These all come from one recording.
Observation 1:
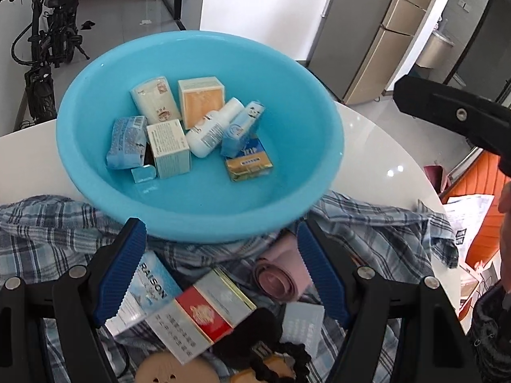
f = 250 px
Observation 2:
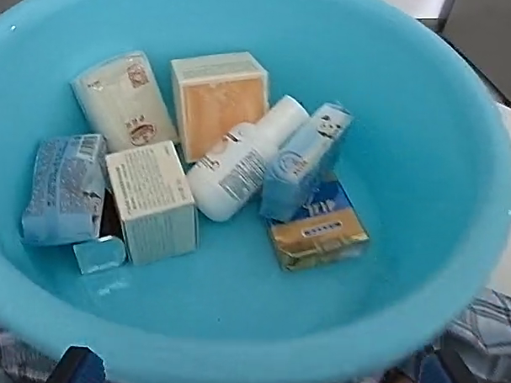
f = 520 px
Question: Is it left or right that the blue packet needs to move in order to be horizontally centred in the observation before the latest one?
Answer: Right

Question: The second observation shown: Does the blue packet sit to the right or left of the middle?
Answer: Left

